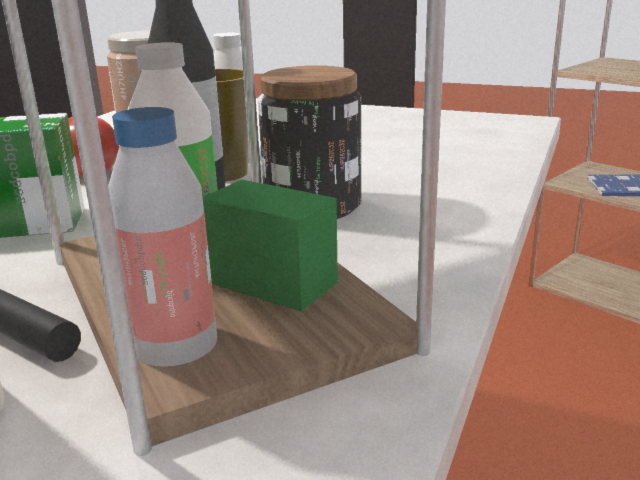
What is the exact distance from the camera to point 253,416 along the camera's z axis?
0.350 meters

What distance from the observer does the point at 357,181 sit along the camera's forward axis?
1.943ft

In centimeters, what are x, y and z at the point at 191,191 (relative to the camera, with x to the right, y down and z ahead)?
(-6.5, -2.5, 34.0)

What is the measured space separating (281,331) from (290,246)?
5.0cm

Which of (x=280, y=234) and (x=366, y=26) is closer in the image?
(x=280, y=234)

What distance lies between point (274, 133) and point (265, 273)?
179mm

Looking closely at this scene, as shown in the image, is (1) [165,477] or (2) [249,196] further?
(2) [249,196]

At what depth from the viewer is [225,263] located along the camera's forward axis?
0.435 m

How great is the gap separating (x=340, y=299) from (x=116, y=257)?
17.6cm

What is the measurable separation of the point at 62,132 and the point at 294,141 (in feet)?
0.659

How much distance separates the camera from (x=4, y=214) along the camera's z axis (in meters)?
0.568

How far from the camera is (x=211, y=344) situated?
0.377m

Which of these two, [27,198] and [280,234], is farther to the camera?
[27,198]

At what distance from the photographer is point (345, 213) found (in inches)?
23.18

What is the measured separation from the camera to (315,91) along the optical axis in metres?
0.539

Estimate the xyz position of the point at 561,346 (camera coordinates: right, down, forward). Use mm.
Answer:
(627, 276, 1742)

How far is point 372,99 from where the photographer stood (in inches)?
91.89
